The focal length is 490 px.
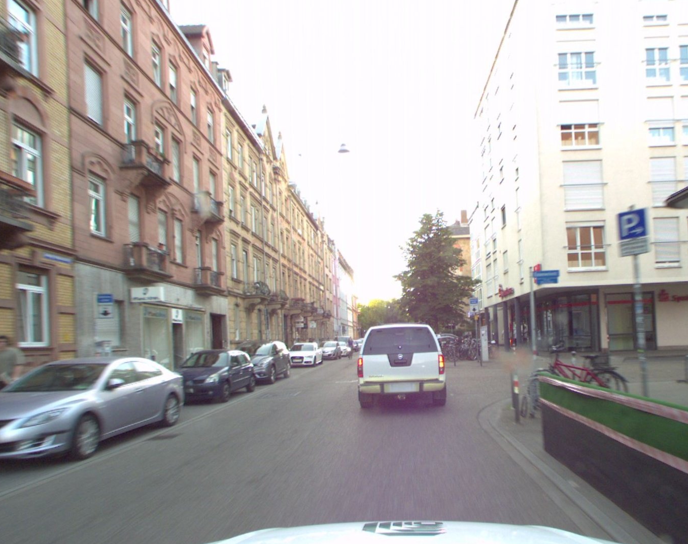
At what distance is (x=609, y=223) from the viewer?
21.6 m

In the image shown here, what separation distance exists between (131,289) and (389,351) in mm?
12168

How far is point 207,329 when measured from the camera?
25066 mm

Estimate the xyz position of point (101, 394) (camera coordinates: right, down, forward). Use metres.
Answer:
(-3.77, 1.94, 8.03)

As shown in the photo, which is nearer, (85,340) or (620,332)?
(85,340)

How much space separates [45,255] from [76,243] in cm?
149

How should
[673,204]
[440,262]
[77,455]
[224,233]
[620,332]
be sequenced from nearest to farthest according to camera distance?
[77,455] → [673,204] → [620,332] → [224,233] → [440,262]

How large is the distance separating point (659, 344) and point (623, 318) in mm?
2076

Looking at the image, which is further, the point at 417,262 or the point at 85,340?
the point at 417,262

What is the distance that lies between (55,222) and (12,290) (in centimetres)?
261

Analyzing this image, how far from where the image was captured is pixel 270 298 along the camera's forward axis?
33.4m

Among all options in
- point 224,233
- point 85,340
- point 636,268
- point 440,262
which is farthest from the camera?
point 440,262

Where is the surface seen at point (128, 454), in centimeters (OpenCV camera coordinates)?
(-320, 273, 749)

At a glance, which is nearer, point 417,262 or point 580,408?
point 580,408

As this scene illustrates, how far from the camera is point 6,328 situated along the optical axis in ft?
41.9

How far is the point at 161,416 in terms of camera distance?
966 centimetres

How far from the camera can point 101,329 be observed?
16936mm

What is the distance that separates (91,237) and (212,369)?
20.3 feet

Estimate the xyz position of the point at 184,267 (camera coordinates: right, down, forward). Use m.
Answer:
(-7.02, -0.04, 23.26)

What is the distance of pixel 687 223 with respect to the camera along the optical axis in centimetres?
2122

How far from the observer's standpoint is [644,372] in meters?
14.2

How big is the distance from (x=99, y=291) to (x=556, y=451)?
14376mm

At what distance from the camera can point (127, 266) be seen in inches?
726
